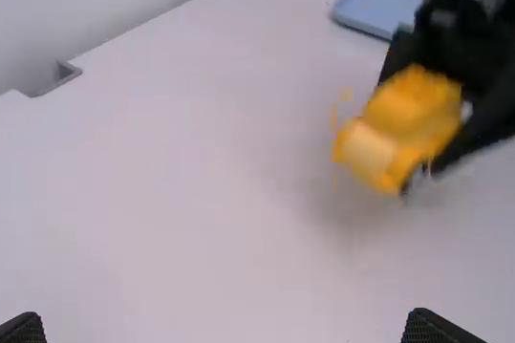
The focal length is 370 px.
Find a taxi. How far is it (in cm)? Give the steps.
Pixel: (400, 131)
Edges: (355, 177), (447, 78)
Span in the image = sqrt((447 - 355)^2 + (177 - 78)^2) = 135 px
Real span ≈ 9.0 cm
Distance = focal length * real span / span in the image = 370 * 9.0 / 135 = 24.7 cm
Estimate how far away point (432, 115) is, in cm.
22.9
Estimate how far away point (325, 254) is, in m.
0.279
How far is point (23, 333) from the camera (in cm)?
8.5
